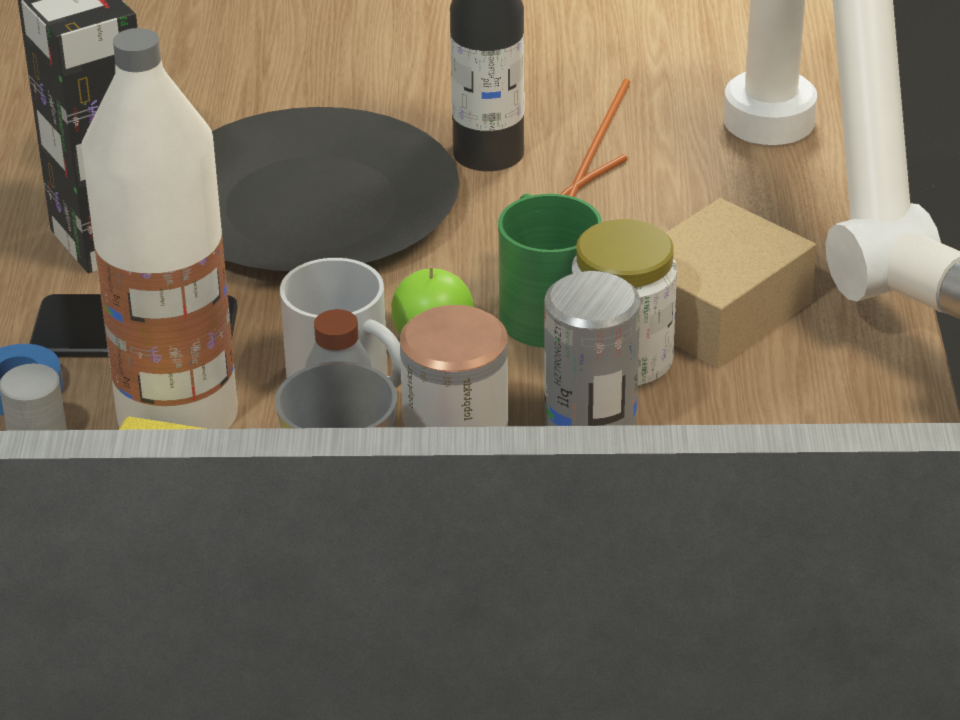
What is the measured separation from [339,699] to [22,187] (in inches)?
37.41

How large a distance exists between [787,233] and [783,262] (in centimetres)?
3.9

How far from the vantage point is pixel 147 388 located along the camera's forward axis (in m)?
1.732

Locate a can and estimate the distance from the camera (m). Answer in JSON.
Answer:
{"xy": [454, 369], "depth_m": 1.660}

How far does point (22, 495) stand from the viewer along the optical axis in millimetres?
1117

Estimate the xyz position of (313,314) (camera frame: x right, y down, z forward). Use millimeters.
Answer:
(-119, -32, 1759)

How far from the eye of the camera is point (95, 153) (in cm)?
163.3

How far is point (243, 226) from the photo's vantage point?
6.503 feet

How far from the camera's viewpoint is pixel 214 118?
83.52 inches

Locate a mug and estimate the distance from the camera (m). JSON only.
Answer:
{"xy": [536, 257], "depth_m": 1.806}

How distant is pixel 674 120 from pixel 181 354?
0.580m

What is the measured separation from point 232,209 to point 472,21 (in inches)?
9.74

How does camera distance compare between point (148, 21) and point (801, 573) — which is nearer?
point (801, 573)

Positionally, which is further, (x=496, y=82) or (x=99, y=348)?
(x=496, y=82)

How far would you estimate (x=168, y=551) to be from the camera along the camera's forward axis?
113.7 cm

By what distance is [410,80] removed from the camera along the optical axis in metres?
2.168

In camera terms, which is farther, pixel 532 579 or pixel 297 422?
pixel 297 422

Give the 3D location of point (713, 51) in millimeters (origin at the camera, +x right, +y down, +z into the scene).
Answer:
(209, -276, 2201)

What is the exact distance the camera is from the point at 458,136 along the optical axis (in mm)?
2044
